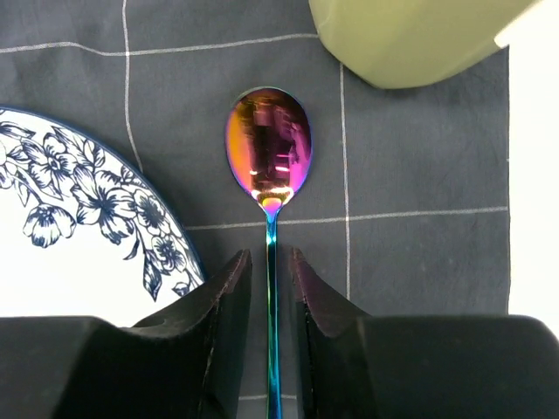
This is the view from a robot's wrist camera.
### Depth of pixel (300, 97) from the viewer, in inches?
The distance from the camera to pixel (300, 97) comes out to 6.2 inches.

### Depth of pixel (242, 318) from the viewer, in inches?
The distance from the camera to pixel (242, 318) comes out to 5.4 inches.

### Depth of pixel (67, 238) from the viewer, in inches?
The distance from the camera to pixel (67, 238) comes out to 6.4 inches.

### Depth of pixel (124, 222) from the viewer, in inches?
The distance from the camera to pixel (124, 222) comes out to 6.3 inches.

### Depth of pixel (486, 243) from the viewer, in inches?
The distance from the camera to pixel (486, 243) comes out to 6.3 inches.

